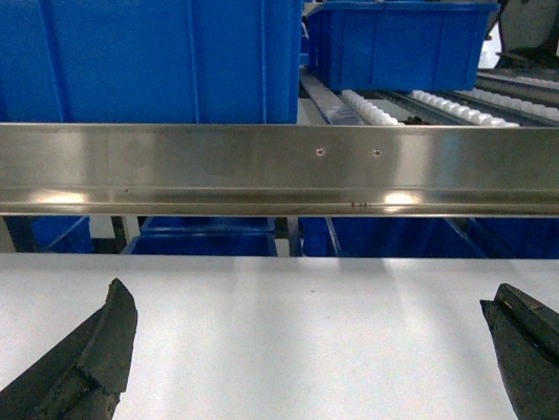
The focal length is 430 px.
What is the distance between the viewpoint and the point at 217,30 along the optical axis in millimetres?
389

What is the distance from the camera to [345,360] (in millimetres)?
401

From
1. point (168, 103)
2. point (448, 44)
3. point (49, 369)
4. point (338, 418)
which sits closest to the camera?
point (49, 369)

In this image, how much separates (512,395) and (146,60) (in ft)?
1.311

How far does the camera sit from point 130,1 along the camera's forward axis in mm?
379

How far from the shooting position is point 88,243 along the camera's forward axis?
1467 millimetres

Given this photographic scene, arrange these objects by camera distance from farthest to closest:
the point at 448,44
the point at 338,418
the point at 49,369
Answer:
1. the point at 448,44
2. the point at 338,418
3. the point at 49,369

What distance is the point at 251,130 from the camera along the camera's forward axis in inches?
16.30

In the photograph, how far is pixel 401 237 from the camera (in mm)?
1264

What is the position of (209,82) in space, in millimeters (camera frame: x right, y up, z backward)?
(-67, 123, -409)

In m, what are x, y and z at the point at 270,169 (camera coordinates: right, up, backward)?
(-0.009, 0.041, -0.435)

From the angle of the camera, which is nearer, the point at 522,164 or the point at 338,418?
the point at 338,418

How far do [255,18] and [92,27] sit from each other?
0.151m

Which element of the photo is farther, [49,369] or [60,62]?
[60,62]

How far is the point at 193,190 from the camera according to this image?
0.450 m

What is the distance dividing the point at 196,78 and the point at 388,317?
1.026ft

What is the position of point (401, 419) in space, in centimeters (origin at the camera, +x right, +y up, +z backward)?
(10.1, -17.4, -35.1)

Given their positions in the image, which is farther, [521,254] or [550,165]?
[521,254]

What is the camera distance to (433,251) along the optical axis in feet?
4.081

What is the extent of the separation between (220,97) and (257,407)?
11.30 inches

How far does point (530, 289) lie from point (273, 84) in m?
0.377

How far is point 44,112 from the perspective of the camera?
16.78 inches

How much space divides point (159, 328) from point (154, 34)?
28.7 centimetres
